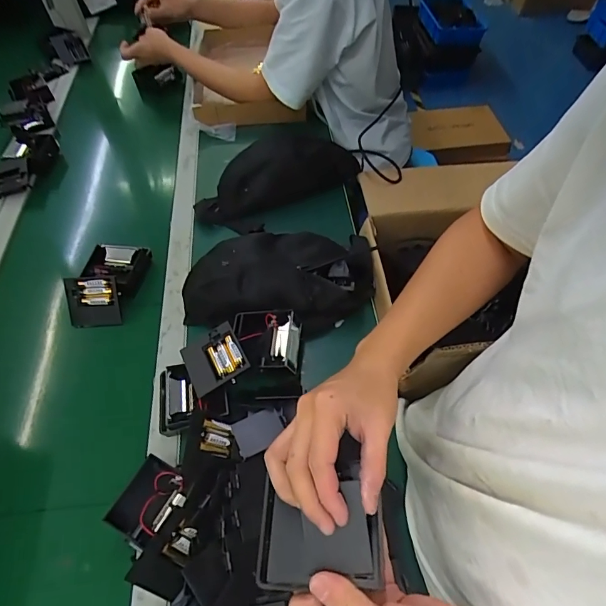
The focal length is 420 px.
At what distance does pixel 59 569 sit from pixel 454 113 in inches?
73.36

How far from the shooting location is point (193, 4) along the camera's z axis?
3.365 ft

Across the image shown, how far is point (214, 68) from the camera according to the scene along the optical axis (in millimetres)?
940

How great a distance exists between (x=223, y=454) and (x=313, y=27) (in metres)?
0.72

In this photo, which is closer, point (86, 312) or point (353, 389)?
point (353, 389)

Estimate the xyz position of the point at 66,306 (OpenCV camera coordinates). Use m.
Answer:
(-0.378, 0.005, 0.667)

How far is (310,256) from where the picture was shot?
0.65 meters

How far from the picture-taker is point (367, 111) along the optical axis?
0.97 meters

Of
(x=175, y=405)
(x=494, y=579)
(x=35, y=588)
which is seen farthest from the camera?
(x=35, y=588)

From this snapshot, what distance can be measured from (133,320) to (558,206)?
2.043 ft

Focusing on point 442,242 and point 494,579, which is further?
point 442,242

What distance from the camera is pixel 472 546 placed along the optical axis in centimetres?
30.7

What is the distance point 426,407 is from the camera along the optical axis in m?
0.52

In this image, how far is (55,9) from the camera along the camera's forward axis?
1173 mm

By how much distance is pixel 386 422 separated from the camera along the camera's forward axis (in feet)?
1.02

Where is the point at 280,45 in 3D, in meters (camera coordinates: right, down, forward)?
(-0.042, -0.491, 0.797)

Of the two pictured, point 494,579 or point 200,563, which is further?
point 200,563

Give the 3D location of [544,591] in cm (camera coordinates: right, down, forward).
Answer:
(14.8, 17.7, 25.6)

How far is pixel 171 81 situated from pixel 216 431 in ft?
3.18

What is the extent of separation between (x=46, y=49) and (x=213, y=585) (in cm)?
139.5

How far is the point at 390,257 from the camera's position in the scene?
77.5cm

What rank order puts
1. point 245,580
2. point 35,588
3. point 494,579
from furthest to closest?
point 35,588
point 245,580
point 494,579

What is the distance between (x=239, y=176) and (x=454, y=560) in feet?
2.17
